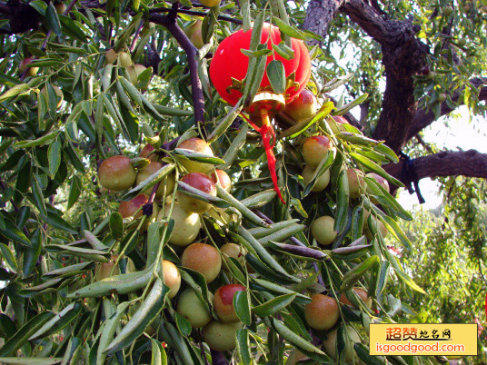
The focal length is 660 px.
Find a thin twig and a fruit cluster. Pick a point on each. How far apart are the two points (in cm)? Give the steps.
Thin twig: at (191, 64), depth ≈ 72.6 cm
Fruit cluster: at (183, 234), depth ≈ 54.8 cm
Difference in the image plane ≈ 17.5 cm
Depth difference = 72.6 - 54.8 = 17.8 cm
Distance = √(difference in the image plane² + depth difference²) = √(17.5² + 17.8²) = 25.0 cm
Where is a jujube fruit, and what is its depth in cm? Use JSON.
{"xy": [181, 224], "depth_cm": 54.4}
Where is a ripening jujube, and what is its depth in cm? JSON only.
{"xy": [116, 173], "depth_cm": 58.9}
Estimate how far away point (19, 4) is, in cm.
79.8
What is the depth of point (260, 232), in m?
0.57
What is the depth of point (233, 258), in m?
0.55
